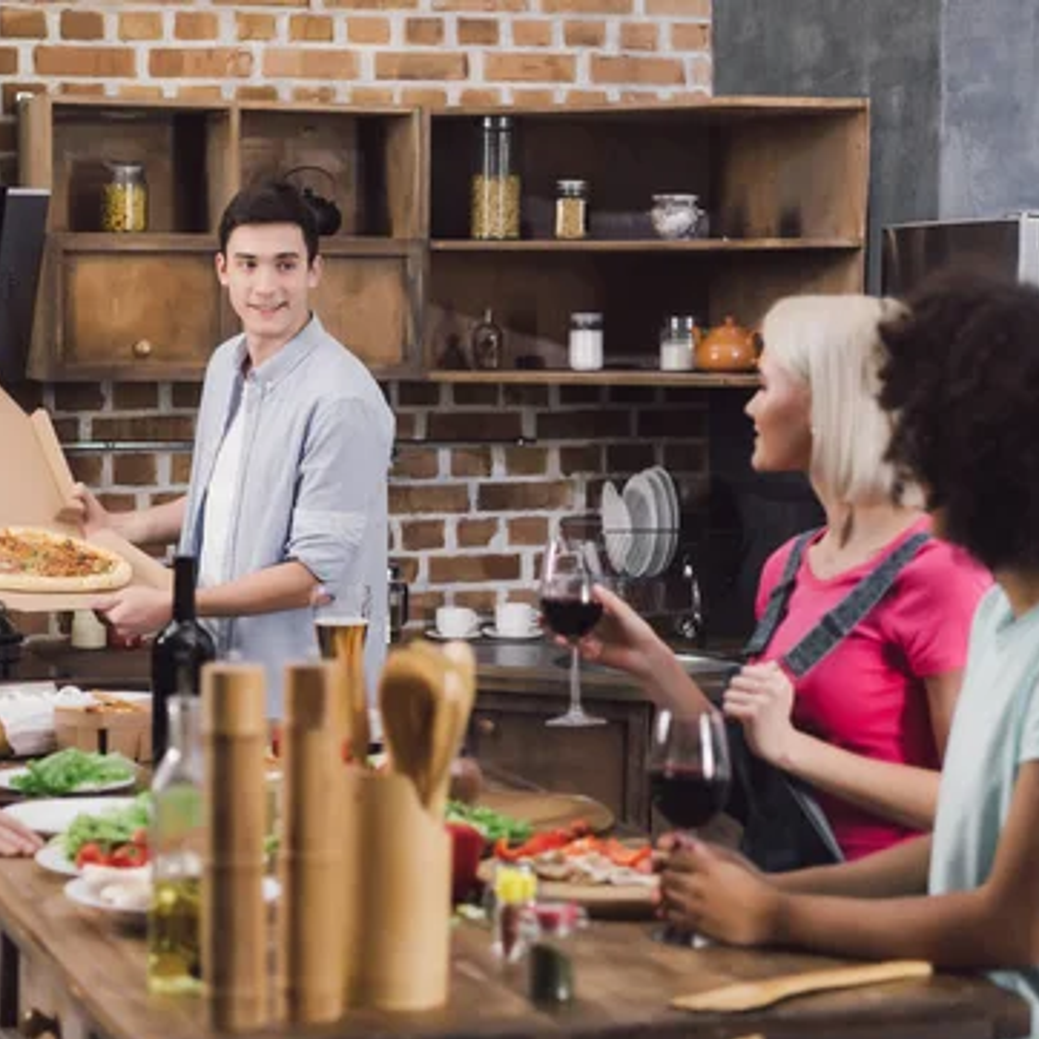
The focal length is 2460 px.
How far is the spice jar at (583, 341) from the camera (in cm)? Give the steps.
Opposite edges: (586, 311), (585, 371)
Actual span ≈ 14.4 cm
Apparent span = √((586 - 585)² + (371 - 311)²) = 60 px
Depth = focal length × actual span / apparent span = 2460 × 14.4 / 60 = 590.4 cm
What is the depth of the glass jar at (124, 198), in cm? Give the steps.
Opposite edges: (124, 163), (123, 233)
Actual span ≈ 15.9 cm
Apparent span = √((124 - 123)² + (233 - 163)²) = 70 px
Depth = focal length × actual span / apparent span = 2460 × 15.9 / 70 = 558.8 cm
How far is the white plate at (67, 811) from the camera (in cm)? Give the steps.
Opposite edges: (5, 812), (137, 800)
Actual span ≈ 16.3 cm
Apparent span = √((137 - 5)² + (812 - 800)²) = 133 px
Depth = focal length × actual span / apparent span = 2460 × 16.3 / 133 = 301.5 cm
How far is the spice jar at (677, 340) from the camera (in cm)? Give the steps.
Opposite edges: (679, 315), (676, 372)
Actual span ≈ 13.5 cm
Apparent span = √((679 - 676)² + (372 - 315)²) = 57 px
Depth = focal length × actual span / apparent span = 2460 × 13.5 / 57 = 582.6 cm
